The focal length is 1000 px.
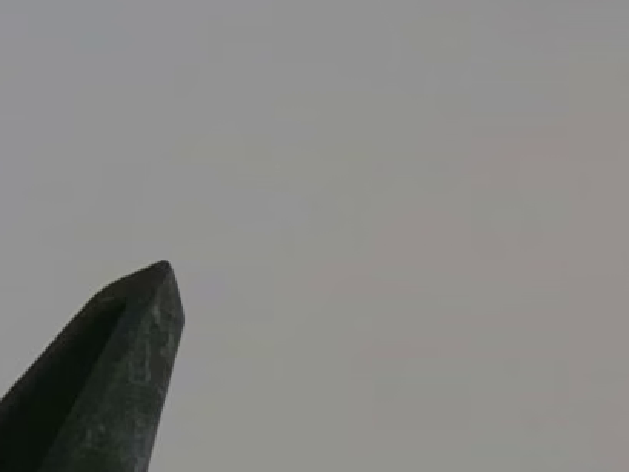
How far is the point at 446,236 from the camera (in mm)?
273

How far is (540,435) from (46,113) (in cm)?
22.5

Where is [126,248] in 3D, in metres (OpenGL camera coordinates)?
(-0.053, -0.004, -0.302)

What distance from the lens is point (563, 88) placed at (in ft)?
1.02

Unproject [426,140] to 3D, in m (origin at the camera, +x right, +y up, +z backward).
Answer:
(0.036, 0.029, -0.307)

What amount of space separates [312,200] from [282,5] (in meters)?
0.12

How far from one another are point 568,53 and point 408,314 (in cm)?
12.3

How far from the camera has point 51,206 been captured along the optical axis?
0.33 m

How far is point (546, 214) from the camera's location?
0.27 metres

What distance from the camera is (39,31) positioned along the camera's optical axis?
0.41 metres

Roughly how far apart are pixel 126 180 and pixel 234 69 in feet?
0.20

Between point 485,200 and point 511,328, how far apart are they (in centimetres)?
5.0

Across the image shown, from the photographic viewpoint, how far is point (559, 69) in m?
0.32

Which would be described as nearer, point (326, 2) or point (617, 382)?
point (617, 382)

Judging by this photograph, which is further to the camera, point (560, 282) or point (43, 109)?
point (43, 109)

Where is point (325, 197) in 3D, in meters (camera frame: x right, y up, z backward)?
(0.004, 0.011, -0.298)

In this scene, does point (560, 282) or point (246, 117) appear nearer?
point (560, 282)

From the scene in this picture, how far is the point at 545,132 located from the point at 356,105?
65 mm

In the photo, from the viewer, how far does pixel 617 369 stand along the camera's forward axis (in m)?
0.23

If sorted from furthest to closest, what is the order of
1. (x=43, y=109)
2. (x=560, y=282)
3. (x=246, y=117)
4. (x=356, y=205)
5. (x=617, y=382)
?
(x=43, y=109)
(x=246, y=117)
(x=356, y=205)
(x=560, y=282)
(x=617, y=382)

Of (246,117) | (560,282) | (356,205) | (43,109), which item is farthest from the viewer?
(43,109)

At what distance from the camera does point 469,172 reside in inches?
11.47

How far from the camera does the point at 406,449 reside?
0.22 metres
